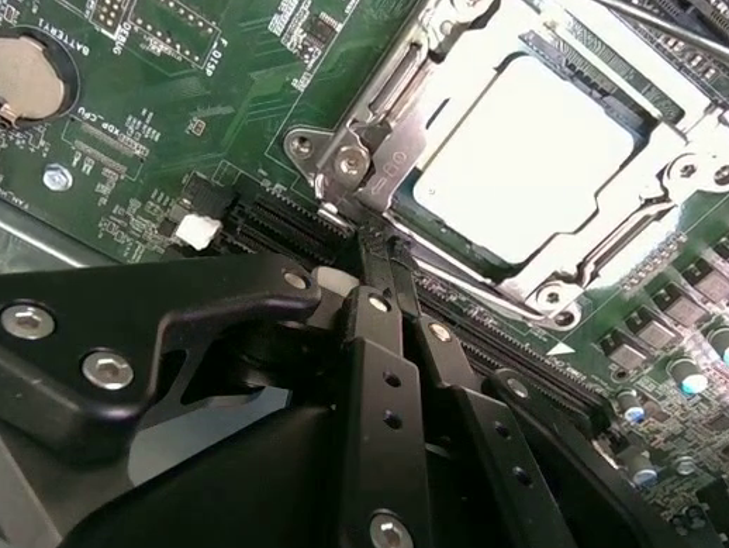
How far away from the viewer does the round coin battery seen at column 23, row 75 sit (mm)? ~132 mm
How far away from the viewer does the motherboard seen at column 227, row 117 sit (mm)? ~143 mm
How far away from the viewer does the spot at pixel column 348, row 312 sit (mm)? ~113 mm
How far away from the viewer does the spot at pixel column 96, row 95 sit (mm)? ~140 mm
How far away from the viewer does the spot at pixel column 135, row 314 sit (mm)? ~79 mm
